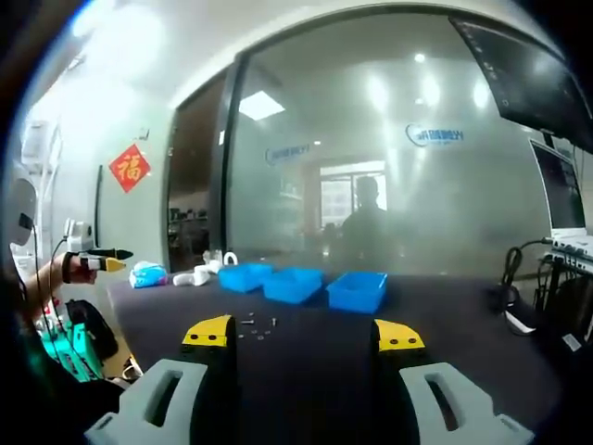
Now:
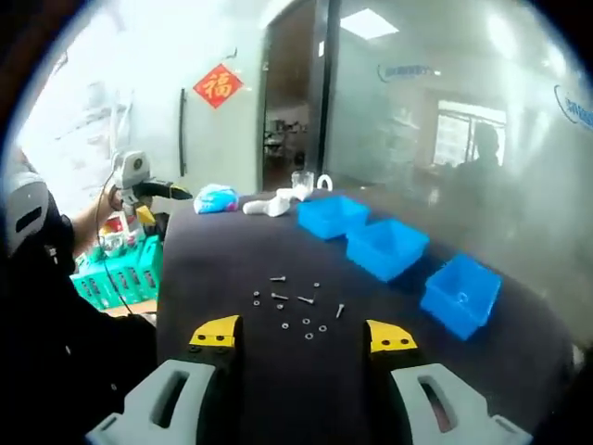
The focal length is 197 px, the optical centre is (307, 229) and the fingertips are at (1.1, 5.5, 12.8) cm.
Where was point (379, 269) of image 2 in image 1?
[292, 297]
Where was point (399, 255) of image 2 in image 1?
[303, 281]
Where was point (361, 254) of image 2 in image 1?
[276, 291]
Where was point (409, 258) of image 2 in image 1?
[312, 285]
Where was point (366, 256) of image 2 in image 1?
[280, 291]
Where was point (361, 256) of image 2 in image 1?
[277, 293]
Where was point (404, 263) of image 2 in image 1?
[310, 289]
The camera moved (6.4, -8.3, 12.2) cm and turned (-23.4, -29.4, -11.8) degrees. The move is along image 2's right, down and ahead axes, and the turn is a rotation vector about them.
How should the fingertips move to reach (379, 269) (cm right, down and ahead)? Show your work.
Same point in image 1: (292, 297)
Lens distortion: small
Without the rotation = (292, 297) rotated by (23.4, 29.4, 11.8) degrees = (392, 221)
Shift in y = 221 - 269 = -48 px
Pixels from centre = 221 - 229 = -8 px
Depth = (focal length * move down - pixels from centre * move ahead) / shift = (197 * (-8.3) - (-8) * 12.2) / (-48) = (-1635.1 - (-97.6)) / (-48) = -1537.5 / (-48) = 32.0 cm
Right of the camera ~ 12.4 cm
Down from the camera ~ 7.0 cm
From the fingertips = (right, down, depth) - fingertips = (12.4, 7.0, 32.0) - (1.1, 5.5, 12.8) = (11.3, 1.5, 19.2) cm
Between the fingers? no
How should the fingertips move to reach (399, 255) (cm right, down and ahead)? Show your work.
Same point in image 1: (303, 281)
Lens distortion: small
Without the rotation = (303, 281) rotated by (23.4, 29.4, 11.8) degrees = (409, 209)
Shift in y = 209 - 255 = -46 px
Pixels from centre = 209 - 229 = -20 px
Depth = (focal length * move down - pixels from centre * move ahead) / shift = (197 * (-8.3) - (-20) * 12.2) / (-46) = (-1635.1 - (-244)) / (-46) = -1391.1 / (-46) = 30.2 cm
Right of the camera ~ 15.4 cm
Down from the camera ~ 4.4 cm
From the fingertips = (right, down, depth) - fingertips = (15.4, 4.4, 30.2) - (1.1, 5.5, 12.8) = (14.3, -1.1, 17.4) cm
Between the fingers? no
